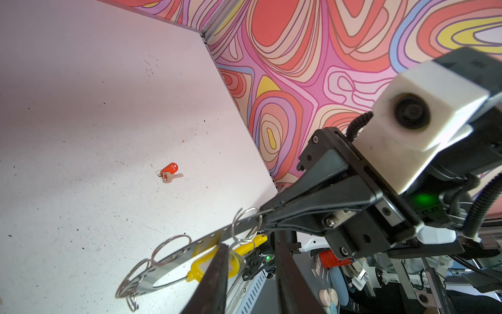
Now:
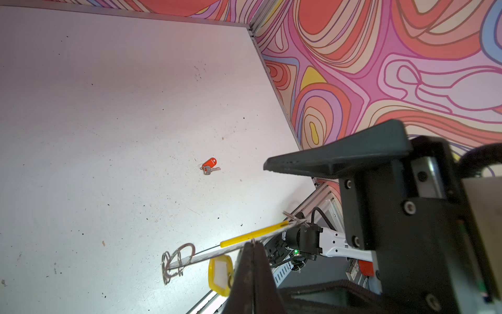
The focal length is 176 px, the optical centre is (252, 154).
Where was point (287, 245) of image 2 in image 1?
[261, 251]
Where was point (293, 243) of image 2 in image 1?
[267, 247]
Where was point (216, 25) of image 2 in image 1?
[167, 23]
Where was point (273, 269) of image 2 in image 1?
[249, 282]
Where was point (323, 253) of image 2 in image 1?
[302, 248]
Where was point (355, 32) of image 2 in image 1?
[303, 47]
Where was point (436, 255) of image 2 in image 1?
moved
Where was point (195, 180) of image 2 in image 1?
[152, 190]
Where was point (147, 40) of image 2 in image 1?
[78, 19]
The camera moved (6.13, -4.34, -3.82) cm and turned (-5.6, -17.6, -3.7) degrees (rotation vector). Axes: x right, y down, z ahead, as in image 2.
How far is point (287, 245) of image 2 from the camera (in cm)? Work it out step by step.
Match in image 1: (261, 251)
Lens distortion: small, but non-square pixels can throw off triangulation
Depth by eye: about 54.9 cm
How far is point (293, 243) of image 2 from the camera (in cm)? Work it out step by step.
Match in image 1: (267, 247)
Lens distortion: small, but non-square pixels can throw off triangulation
Depth by eye: about 51.4 cm
